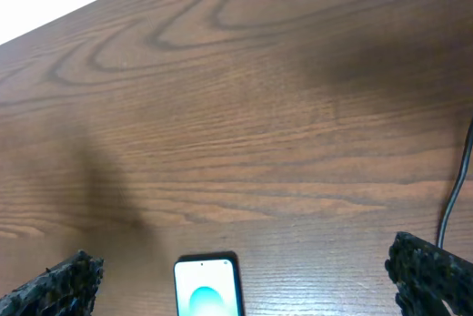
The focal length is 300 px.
In which direction and by how much should the end effector translate sideways to align with the phone near (208,287), in inches? No need to be exact. Say it as you would aloud.
left by one inch
Give the depth of the phone near (208,287) relative to the camera. Answer in inches. No need to be exact. Say it as you would aloud.
twelve inches
In the wrist cam, what up/down offset separates the end effector's pointing axis from the phone near (208,287), in inches? No need to be exact. Say it as you would aloud.
down by seven inches
